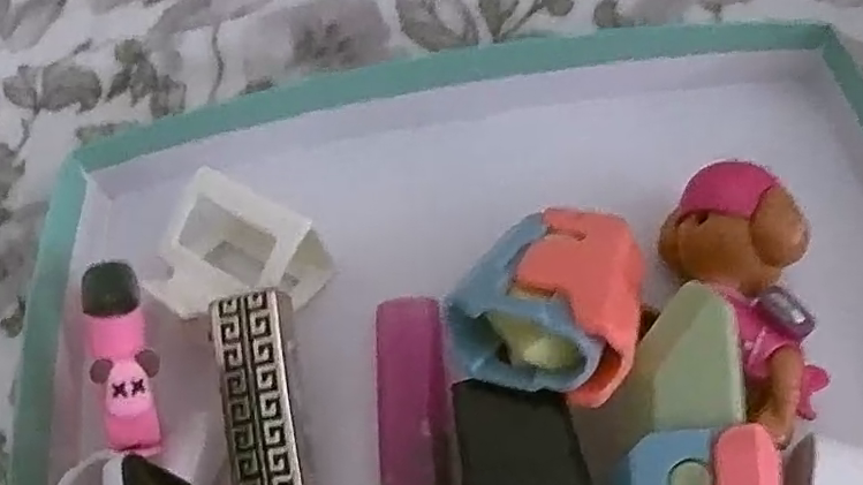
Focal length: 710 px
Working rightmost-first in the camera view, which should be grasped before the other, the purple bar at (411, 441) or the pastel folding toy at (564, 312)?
The pastel folding toy
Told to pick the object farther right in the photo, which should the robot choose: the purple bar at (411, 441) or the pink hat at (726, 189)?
The pink hat
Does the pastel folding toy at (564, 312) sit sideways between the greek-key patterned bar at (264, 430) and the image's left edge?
No
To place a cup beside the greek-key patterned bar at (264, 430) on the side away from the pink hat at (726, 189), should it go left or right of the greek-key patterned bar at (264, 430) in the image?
Left
